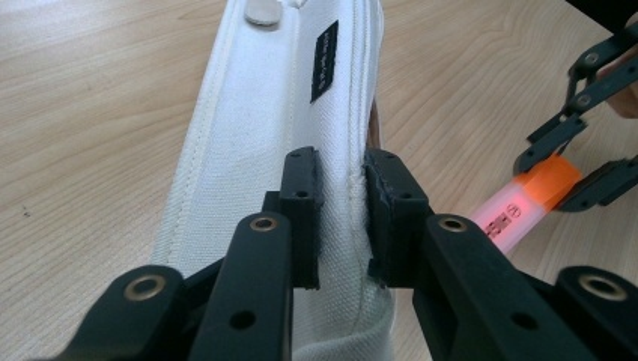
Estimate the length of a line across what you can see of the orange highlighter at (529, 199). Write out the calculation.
Actual span ≈ 2.2 cm
Opposite edges: (512, 182), (543, 214)
Span in pixels = √((543 - 512)² + (214 - 182)²) = 45 px
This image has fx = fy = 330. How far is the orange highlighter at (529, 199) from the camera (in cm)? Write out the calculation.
Distance = focal length · actual span / span in pixels = 330 · 2.2 / 45 = 16.1 cm
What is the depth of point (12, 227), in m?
0.145
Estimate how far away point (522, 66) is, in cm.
33.6
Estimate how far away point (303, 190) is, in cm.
8.5
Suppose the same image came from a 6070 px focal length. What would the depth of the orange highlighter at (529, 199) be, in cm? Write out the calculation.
Distance = focal length · actual span / span in pixels = 6070 · 2.2 / 45 = 296.8 cm
